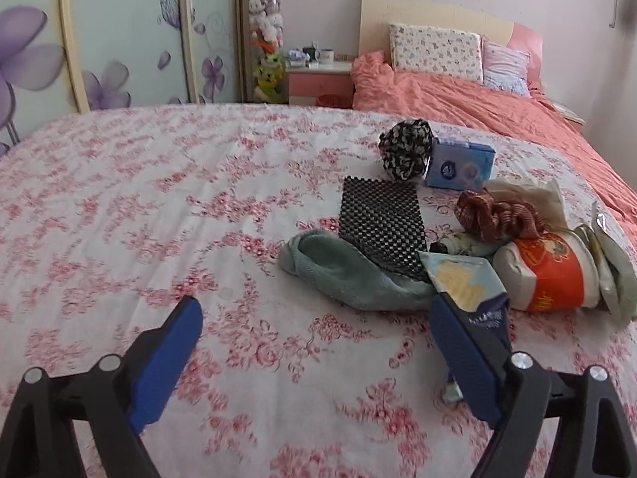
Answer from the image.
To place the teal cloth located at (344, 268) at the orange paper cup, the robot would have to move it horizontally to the right in the image.
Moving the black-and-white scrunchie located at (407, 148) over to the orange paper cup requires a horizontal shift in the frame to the right.
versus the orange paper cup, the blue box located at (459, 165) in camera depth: farther
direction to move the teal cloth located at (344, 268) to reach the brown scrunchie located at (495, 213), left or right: right
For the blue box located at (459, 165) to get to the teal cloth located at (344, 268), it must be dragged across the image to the left.
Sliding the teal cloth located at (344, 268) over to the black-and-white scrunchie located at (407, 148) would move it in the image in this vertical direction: up.
